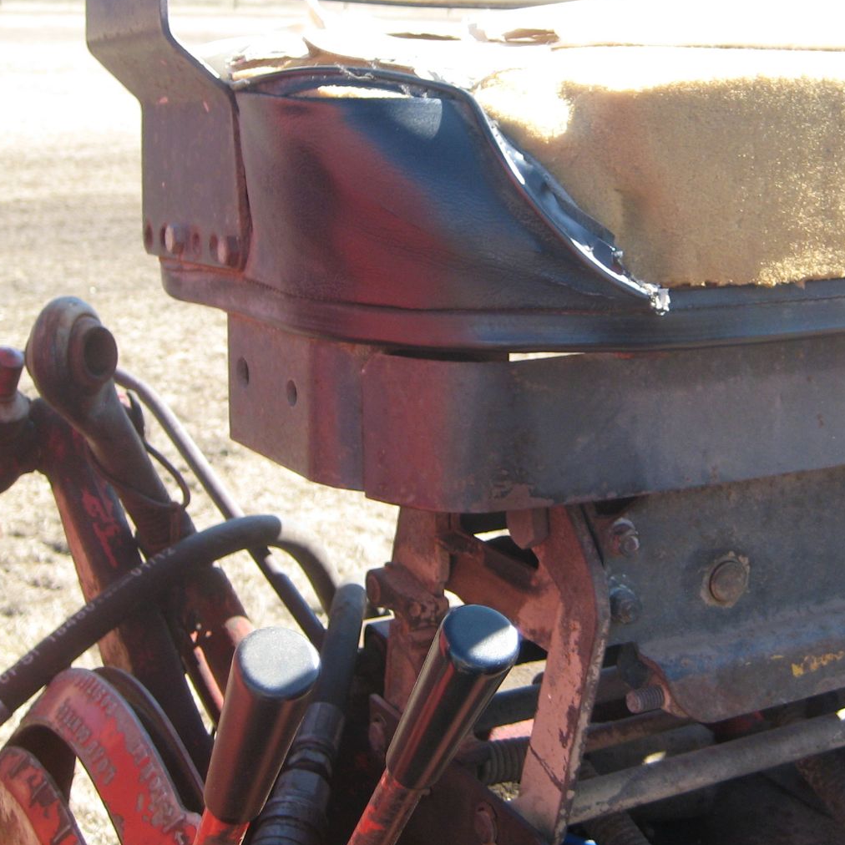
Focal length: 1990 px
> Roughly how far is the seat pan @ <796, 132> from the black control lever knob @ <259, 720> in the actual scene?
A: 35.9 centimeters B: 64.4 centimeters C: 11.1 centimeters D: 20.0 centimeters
A
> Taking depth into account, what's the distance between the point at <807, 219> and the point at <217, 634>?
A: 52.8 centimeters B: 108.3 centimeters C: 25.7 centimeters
A
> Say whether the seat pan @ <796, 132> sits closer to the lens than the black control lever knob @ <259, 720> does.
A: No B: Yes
A
